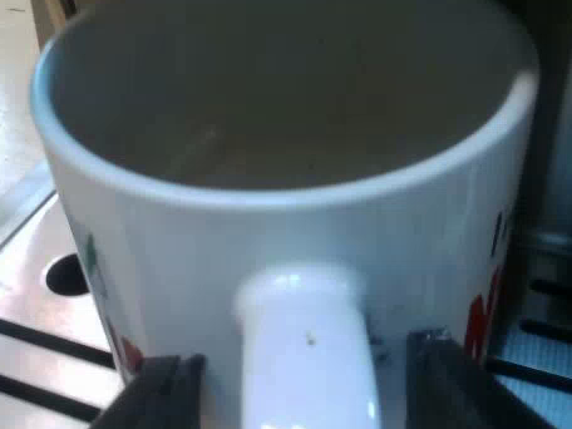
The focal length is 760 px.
Point 320,213 and point 246,34: which is further from the camera?
Answer:
point 246,34
Point 538,291 and point 319,328: which is further from the camera?
Answer:
point 538,291
Point 20,192 and point 468,361: which is further from the camera?
Answer:
point 20,192
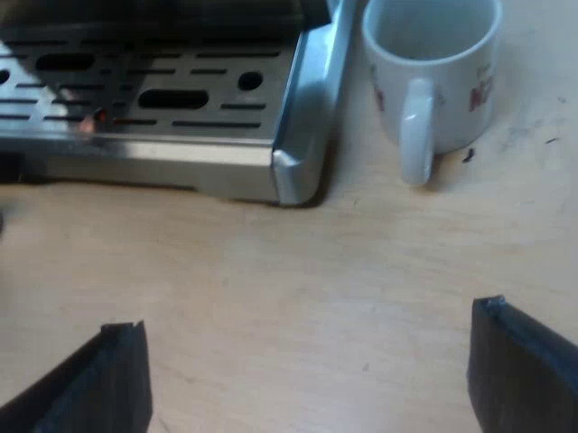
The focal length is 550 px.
Point 413,188 and point 398,354: which is further from the camera?
Answer:
point 413,188
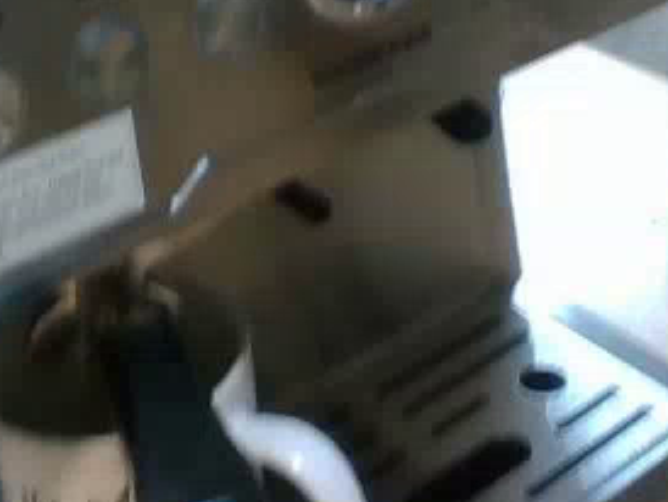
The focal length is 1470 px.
Point 67,383 and point 110,357: which is further from the camera?
Answer:
point 67,383
